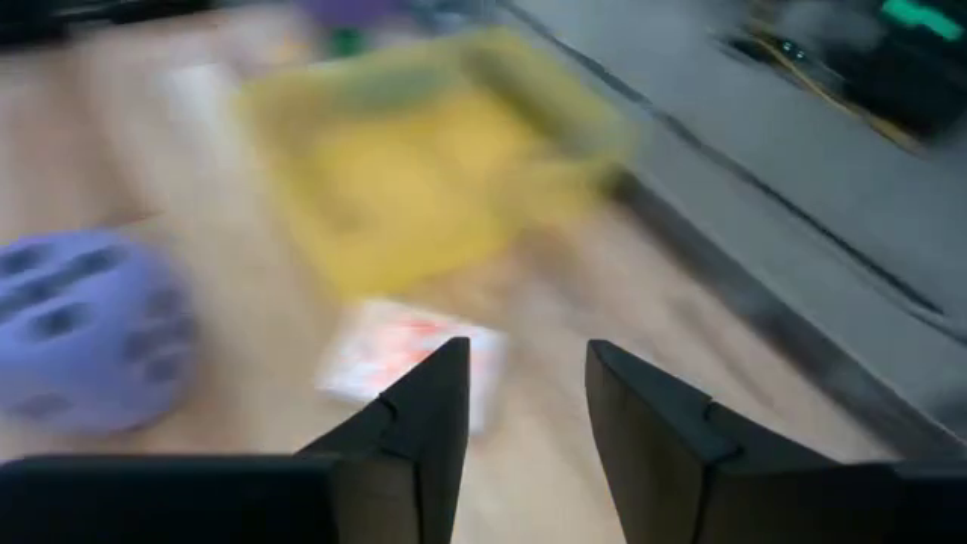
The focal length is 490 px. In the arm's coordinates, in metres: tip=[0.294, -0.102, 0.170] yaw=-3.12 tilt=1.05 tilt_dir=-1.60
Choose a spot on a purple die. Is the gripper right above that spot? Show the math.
Purple die: at (95, 310)
Where the gripper would land: (469, 539)
Offset right in the image: about -0.177 m
Offset up in the image: about 0.072 m
Image right, in the arm's axes = (cos(yaw), sin(yaw)) = (cos(-3.12), sin(-3.12)) = (-1.000, -0.022)
Image up, in the arm's axes = (-sin(yaw), cos(yaw)) = (0.022, -1.000)
Move = offset right * image right + offset up * image up = -0.177 * (-1.000, -0.022) + 0.072 * (0.022, -1.000) = (0.179, -0.068) m
Target = tip + move = (0.294, -0.102) + (0.179, -0.068) = (0.473, -0.170) m
Length of the move = sqrt(0.179^2 + (-0.068)^2) = 0.191 m
Lined up (within 0.02 m)? 0.191 >= 0.02, so no
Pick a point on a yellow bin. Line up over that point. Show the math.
Yellow bin: at (438, 144)
Where the gripper would land: (469, 539)
Offset right in the image: about -0.036 m
Offset up in the image: about 0.314 m
Image right, in the arm's axes = (cos(yaw), sin(yaw)) = (cos(-3.12), sin(-3.12)) = (-1.000, -0.022)
Image up, in the arm's axes = (-sin(yaw), cos(yaw)) = (0.022, -1.000)
Move = offset right * image right + offset up * image up = -0.036 * (-1.000, -0.022) + 0.314 * (0.022, -1.000) = (0.043, -0.313) m
Target = tip + move = (0.294, -0.102) + (0.043, -0.313) = (0.337, -0.415) m
Length of the move = sqrt(0.043^2 + (-0.313)^2) = 0.316 m
Already lined up (within 0.02 m)? 0.316 >= 0.02, so no
